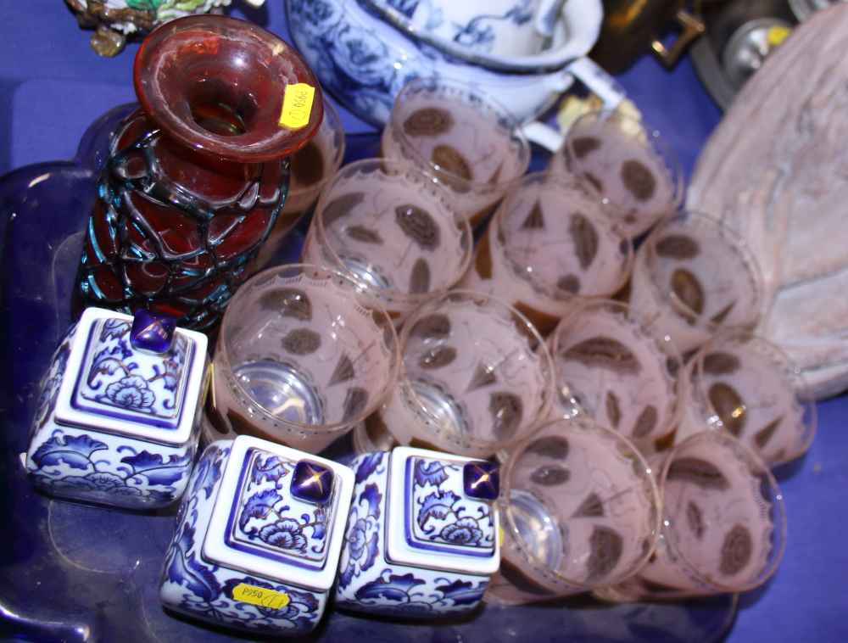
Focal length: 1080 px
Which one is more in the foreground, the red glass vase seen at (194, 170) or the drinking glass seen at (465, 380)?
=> Between the red glass vase seen at (194, 170) and the drinking glass seen at (465, 380), the one that comes first in depth is the red glass vase.
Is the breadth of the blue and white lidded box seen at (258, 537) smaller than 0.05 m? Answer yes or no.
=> no
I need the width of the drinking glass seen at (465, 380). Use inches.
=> Width-wise, the drinking glass seen at (465, 380) comes in at 3.7 in.
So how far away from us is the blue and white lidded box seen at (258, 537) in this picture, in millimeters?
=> The blue and white lidded box seen at (258, 537) lies at roughly 474 mm from the camera.
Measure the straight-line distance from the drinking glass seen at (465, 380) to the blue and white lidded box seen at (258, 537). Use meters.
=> The vector from the drinking glass seen at (465, 380) to the blue and white lidded box seen at (258, 537) has a length of 0.205 m.
